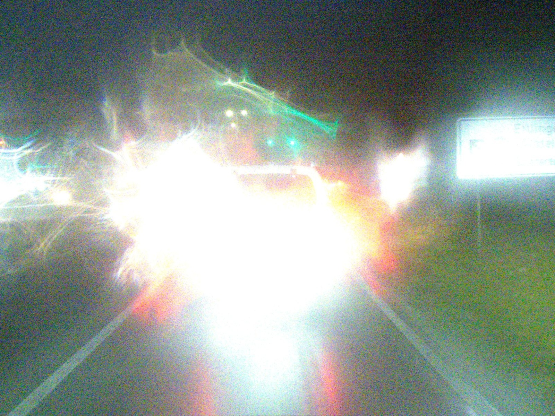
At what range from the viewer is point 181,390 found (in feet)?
44.6

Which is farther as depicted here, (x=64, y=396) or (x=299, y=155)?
(x=299, y=155)

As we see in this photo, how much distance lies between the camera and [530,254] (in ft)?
43.7

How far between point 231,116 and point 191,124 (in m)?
0.47

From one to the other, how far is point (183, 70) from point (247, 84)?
2.56ft

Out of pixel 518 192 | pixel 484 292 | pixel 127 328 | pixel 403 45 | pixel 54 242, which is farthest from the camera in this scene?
pixel 54 242

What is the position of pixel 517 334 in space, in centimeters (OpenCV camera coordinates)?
(226, 119, 1121)

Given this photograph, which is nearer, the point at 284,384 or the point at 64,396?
the point at 64,396

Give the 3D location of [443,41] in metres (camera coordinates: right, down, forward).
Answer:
(2.43, -2.43, 17.39)

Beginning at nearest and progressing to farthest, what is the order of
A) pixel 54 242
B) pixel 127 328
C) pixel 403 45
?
pixel 127 328 < pixel 403 45 < pixel 54 242

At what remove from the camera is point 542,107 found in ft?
63.4

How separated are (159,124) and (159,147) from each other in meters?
0.29

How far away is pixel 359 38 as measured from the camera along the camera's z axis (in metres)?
17.4

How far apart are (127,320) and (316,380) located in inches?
89.6

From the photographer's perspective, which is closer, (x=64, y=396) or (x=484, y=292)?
(x=64, y=396)

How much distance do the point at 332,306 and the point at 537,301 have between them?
7.73 feet

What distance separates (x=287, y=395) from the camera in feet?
45.1

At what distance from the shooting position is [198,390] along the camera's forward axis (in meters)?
13.6

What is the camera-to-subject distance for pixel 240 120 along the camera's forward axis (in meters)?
13.8

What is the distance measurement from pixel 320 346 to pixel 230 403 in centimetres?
123

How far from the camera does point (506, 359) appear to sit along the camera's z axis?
974 centimetres

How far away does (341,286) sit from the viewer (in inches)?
543

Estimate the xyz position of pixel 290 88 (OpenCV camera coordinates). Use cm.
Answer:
(15, -138, 1378)
